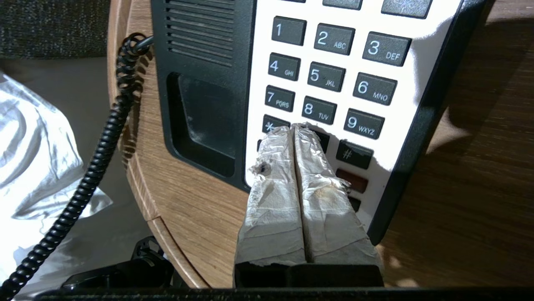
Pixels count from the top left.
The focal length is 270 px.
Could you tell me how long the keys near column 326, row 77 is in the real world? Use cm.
about 1.4cm
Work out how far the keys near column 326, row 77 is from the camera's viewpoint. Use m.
about 0.108m
